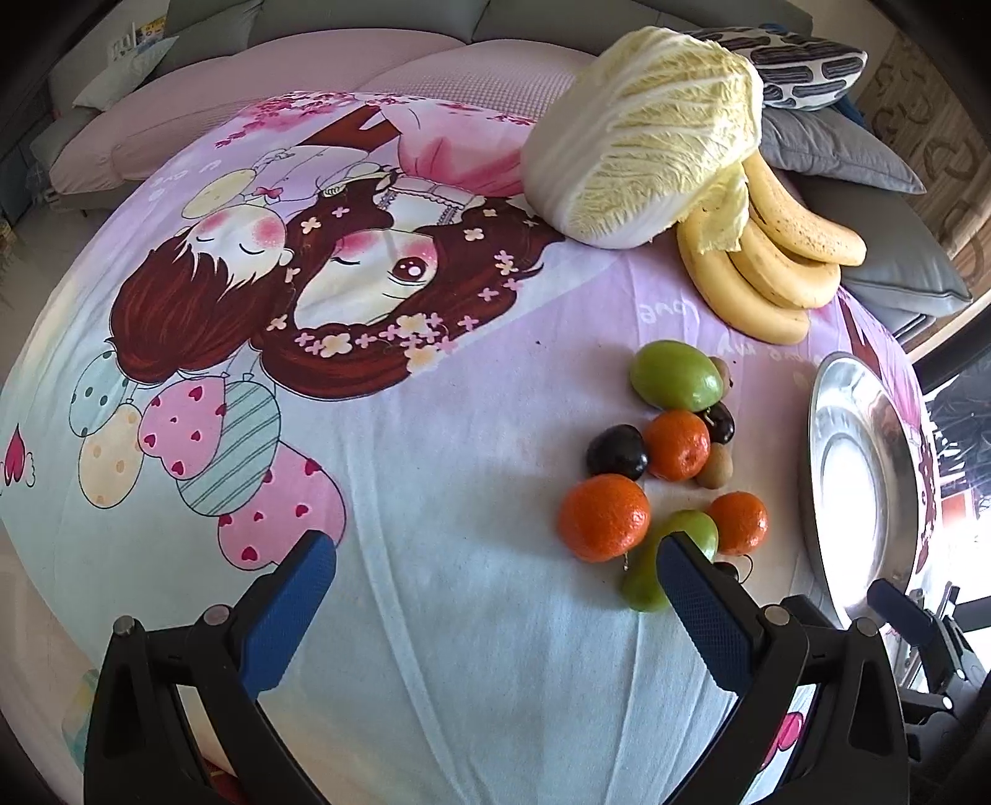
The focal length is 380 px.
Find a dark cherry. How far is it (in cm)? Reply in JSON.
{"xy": [617, 451], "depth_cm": 17.2}
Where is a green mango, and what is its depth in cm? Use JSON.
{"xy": [672, 376], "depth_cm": 18.0}
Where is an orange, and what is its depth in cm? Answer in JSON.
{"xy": [604, 518], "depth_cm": 14.5}
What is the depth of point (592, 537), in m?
0.14
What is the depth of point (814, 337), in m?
0.27
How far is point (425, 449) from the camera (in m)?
0.18
